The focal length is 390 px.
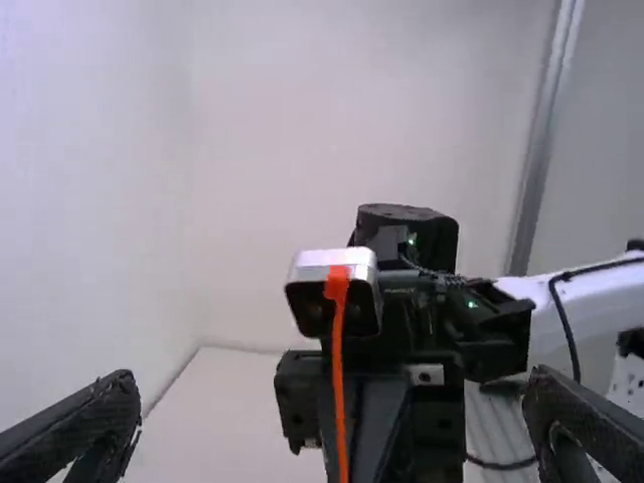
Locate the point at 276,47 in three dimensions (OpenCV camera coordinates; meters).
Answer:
(-0.120, -0.435, 0.859)

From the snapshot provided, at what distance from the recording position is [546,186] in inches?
33.96

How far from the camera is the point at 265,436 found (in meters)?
0.777

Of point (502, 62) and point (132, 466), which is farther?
point (502, 62)

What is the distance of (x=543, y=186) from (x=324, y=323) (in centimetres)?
83.4

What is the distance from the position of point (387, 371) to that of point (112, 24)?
74.6 centimetres

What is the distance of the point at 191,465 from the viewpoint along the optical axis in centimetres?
69.9

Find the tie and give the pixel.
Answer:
(337, 382)

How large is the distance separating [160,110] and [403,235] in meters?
0.782

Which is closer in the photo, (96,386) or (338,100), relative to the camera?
(96,386)

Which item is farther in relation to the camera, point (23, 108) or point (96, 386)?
point (23, 108)

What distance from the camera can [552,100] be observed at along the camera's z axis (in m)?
0.802

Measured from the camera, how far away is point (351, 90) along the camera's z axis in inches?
34.13

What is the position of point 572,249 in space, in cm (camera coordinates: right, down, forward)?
(55.3, 0.8, 89.3)

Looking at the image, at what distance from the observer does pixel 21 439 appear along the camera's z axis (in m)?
0.062

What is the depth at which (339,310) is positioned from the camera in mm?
176

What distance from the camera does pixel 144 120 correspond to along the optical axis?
76.5 centimetres

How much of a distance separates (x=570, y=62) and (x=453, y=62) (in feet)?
0.740
